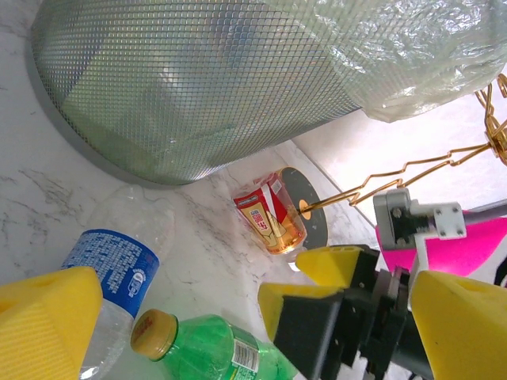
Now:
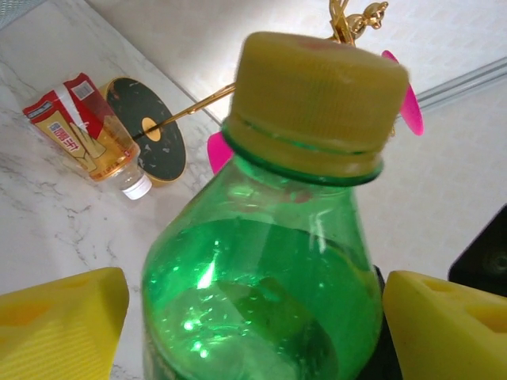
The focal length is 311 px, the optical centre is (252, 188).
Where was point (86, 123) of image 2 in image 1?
[276, 211]
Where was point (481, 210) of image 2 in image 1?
out of view
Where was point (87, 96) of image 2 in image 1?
[278, 191]
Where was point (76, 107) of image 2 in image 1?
[272, 199]
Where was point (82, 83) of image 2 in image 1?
[275, 181]
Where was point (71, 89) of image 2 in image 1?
[271, 186]
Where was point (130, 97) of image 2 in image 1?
[291, 183]
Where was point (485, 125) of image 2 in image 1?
out of view
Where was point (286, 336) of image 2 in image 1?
moved
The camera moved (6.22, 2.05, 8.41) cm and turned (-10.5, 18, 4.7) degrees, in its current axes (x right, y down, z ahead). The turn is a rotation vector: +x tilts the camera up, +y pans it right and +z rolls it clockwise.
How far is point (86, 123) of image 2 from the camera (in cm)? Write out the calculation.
In image 1: (276, 211)
Lens distortion: small
With the camera's turn undone = (276, 211) rotated by (10.5, -18, -4.7) degrees = (176, 155)
Parallax in x = 176 - 86 = 90 px
Pixels from centre = 176 - 252 = -76 px
Depth = (focal length * move right - pixels from centre * move ahead) / parallax = (311 * 6.22 - (-76) * 8.41) / 90 = (1934.42 - (-639.16)) / 90 = 2573.58 / 90 = 28.6 cm
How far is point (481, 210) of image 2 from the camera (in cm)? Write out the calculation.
In image 1: out of view, so can't triangulate
Depth by eye ≈ 65.9 cm
